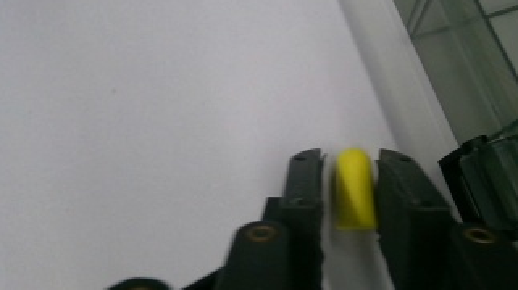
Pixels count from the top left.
longest side of the yellow plug located at (355, 211) (cm) ... 2.1
